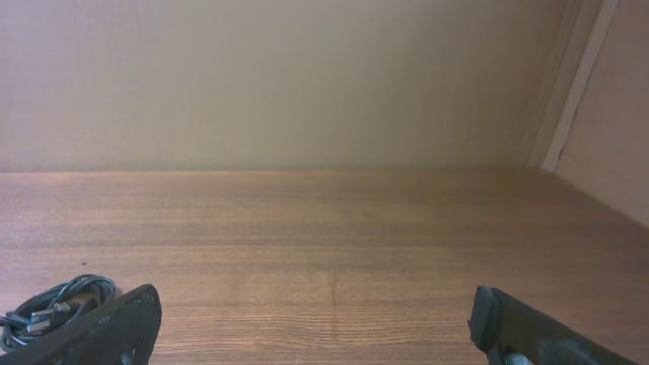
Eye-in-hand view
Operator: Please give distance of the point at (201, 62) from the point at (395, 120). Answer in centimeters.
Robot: 35.8cm
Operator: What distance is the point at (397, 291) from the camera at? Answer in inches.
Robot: 13.8in
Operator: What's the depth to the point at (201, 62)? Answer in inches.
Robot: 21.5in
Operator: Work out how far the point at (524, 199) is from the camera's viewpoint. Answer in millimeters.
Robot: 550mm
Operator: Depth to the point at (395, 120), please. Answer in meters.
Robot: 0.619m
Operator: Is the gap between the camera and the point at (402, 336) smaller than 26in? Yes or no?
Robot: yes
